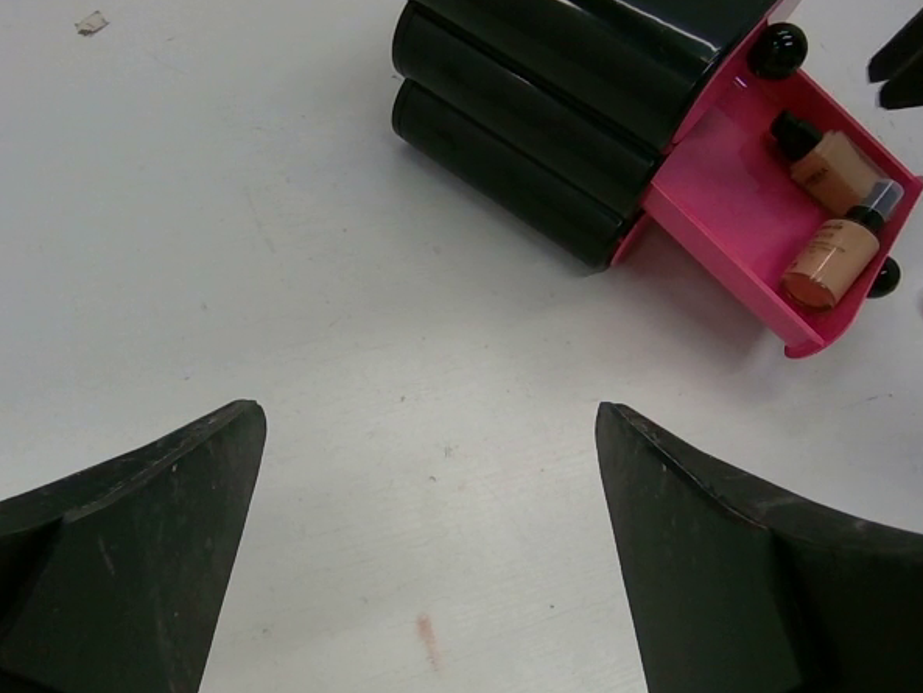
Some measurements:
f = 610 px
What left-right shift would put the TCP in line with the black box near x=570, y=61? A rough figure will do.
3 inches to the right
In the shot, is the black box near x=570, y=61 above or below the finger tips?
above
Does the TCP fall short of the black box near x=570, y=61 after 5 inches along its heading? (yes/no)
yes
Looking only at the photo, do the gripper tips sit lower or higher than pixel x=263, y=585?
higher
